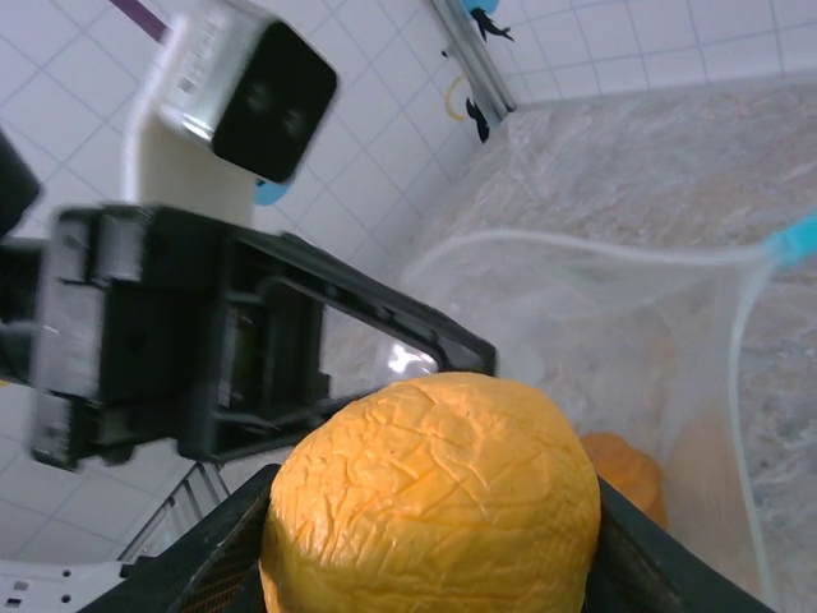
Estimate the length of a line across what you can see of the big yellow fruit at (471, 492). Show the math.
True size ≈ 5.1 cm
Edge pixels: (271, 492), (599, 492)
Apparent size = 599 − 271 = 328 px
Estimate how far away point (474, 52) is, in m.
0.794
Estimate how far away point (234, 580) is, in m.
0.069
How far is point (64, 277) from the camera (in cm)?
11.8
